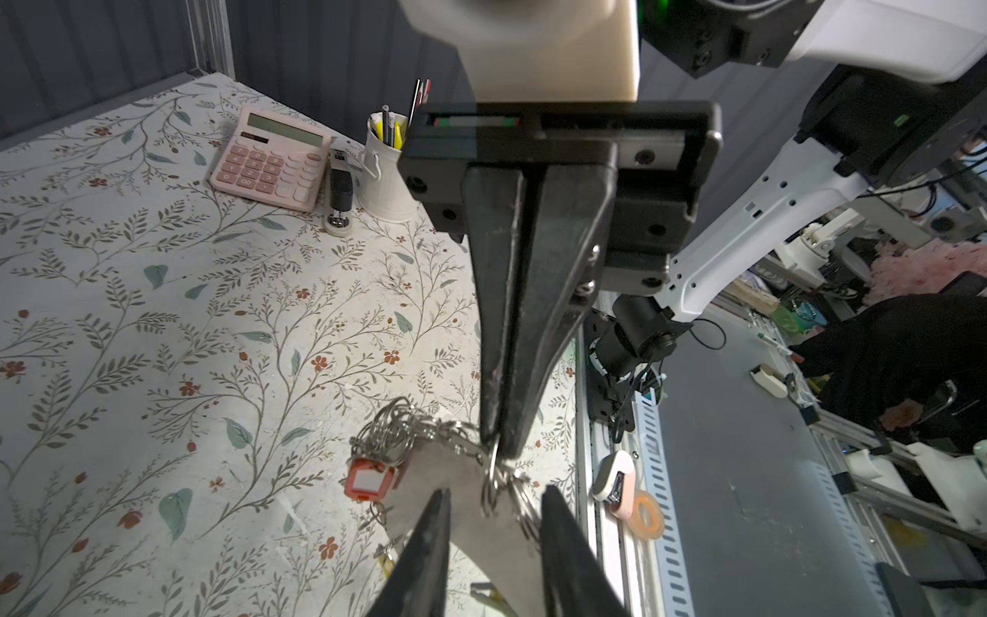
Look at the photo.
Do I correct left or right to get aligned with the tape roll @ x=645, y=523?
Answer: My answer: right.
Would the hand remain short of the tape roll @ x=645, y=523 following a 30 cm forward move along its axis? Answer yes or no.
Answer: No
